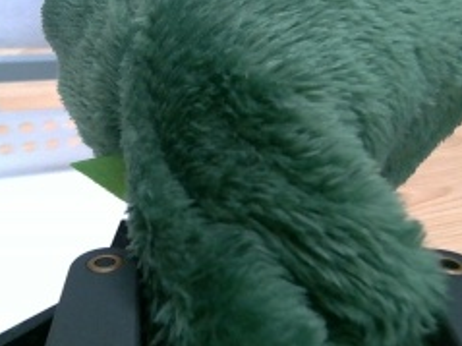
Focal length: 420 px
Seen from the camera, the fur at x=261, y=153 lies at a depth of 7cm.
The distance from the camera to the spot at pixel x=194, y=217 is 7cm.
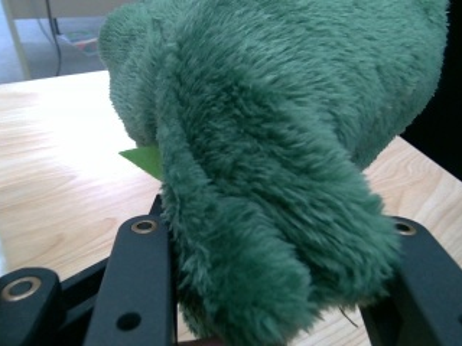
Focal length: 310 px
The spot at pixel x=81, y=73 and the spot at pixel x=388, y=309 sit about 175cm from each other.
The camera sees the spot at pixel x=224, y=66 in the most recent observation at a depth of 7cm.
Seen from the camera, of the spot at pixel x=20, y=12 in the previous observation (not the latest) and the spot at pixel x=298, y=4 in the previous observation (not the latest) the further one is the spot at pixel x=20, y=12 in the previous observation (not the latest).
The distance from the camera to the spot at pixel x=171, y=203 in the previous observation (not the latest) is 7cm.
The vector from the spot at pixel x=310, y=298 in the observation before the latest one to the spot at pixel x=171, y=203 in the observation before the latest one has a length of 3cm.
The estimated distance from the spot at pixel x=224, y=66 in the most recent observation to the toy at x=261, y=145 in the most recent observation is 2cm.
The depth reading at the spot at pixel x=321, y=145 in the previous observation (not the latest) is 6cm.
